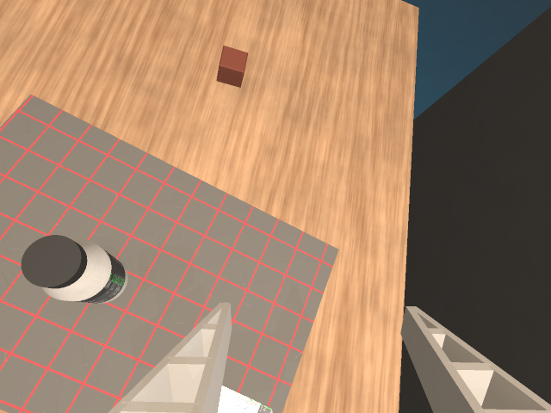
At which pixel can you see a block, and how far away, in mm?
(232, 66), 382 mm

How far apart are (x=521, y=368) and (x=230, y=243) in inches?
16.04

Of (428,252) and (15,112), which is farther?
(428,252)

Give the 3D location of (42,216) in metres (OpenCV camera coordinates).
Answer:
(-0.222, 0.009, 0.310)

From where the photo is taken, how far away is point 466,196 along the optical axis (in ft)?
1.94

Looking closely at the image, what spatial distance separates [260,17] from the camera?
456mm

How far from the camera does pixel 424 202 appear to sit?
0.70 meters

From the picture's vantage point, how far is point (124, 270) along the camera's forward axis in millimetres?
298

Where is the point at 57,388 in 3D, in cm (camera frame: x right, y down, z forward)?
(-18.4, 15.4, 27.5)

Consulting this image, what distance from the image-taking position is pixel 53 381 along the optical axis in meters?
0.28

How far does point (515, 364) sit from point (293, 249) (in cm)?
34.0

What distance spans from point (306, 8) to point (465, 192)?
1.374ft

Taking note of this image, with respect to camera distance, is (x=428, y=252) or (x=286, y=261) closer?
(x=286, y=261)

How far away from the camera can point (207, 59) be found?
412mm

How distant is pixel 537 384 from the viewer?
39.5cm

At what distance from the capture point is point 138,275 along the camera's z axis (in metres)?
0.32

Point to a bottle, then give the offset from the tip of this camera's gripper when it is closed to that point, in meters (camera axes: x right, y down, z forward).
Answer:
(74, 269), offset (-0.137, -0.020, 0.024)

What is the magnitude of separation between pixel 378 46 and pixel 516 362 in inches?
18.99
